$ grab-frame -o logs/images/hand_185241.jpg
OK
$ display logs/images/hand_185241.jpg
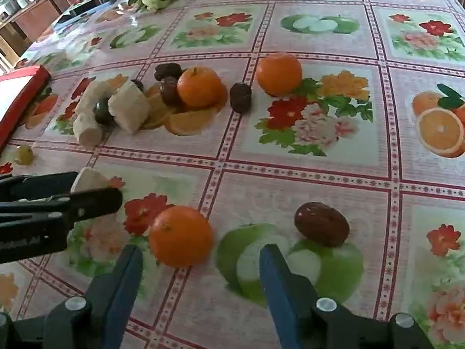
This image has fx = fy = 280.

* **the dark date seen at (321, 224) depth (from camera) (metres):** 0.135
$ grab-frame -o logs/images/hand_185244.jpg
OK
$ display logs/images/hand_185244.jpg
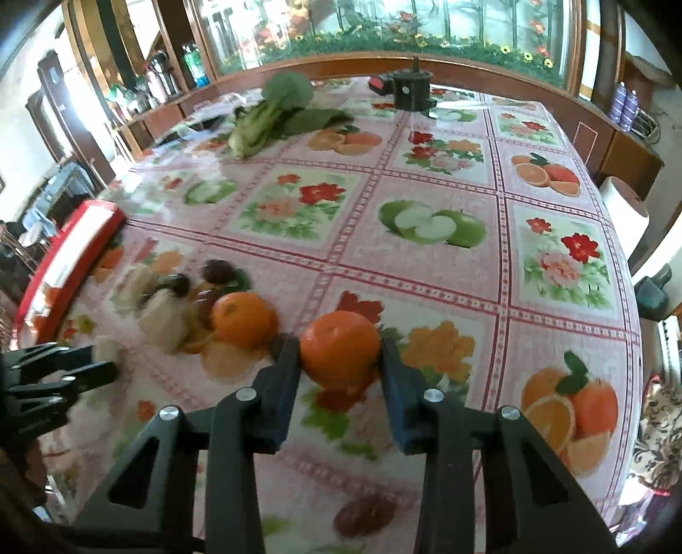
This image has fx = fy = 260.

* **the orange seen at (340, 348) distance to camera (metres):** 0.098
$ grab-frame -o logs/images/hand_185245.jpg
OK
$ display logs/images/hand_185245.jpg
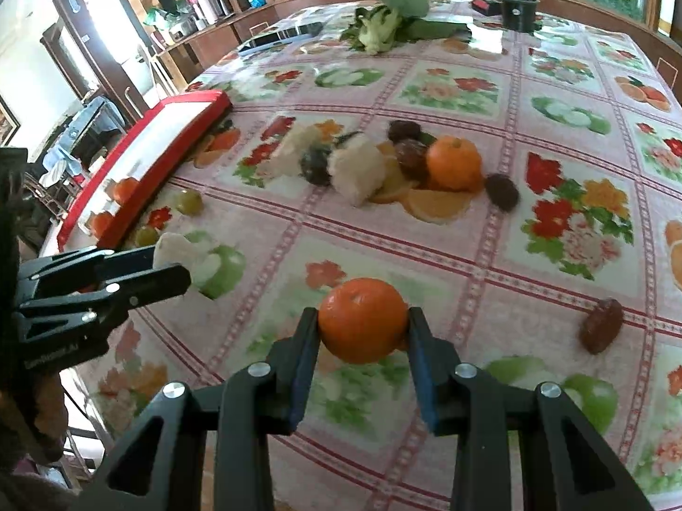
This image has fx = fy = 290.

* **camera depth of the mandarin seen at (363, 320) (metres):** 0.098
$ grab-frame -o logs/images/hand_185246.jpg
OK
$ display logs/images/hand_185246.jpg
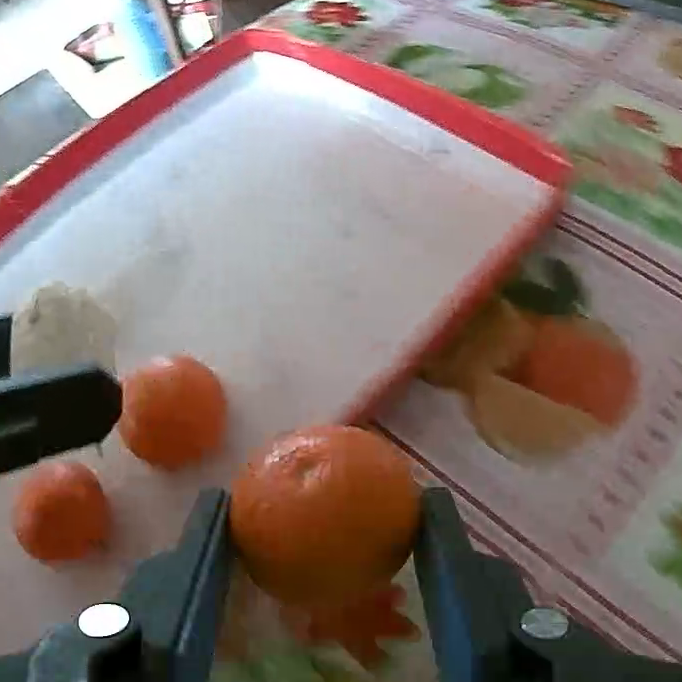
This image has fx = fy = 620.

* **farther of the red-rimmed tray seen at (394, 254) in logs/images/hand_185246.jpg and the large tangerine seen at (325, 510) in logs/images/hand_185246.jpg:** red-rimmed tray
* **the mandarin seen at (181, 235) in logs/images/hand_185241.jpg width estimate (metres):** 0.037
